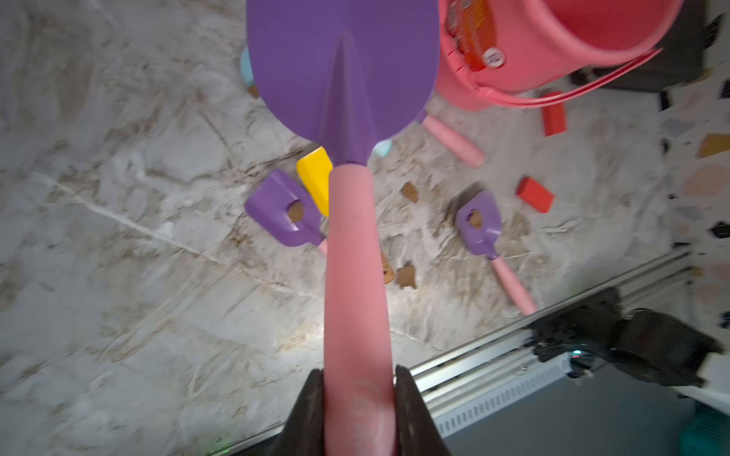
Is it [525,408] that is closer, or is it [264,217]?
[264,217]

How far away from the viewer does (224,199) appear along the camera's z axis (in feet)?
1.041

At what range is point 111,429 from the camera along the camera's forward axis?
30.6 cm

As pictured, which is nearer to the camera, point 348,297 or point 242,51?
point 348,297

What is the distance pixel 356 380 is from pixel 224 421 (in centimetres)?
36.5

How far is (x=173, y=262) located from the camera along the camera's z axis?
308mm

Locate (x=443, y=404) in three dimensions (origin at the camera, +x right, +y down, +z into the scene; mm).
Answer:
(133, 250, 412)

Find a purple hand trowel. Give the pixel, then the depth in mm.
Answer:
(343,71), 99 mm

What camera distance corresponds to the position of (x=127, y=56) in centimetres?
28.4

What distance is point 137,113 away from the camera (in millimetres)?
289

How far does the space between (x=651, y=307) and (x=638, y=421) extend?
229mm

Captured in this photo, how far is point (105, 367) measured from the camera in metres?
0.300

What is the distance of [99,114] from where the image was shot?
28.1 centimetres

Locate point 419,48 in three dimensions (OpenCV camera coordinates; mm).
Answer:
(23, -70, 101)

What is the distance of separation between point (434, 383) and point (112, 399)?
42.6cm

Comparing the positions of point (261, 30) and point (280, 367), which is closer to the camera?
point (261, 30)

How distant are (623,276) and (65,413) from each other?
2.853ft

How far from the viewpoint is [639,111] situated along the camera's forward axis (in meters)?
0.469
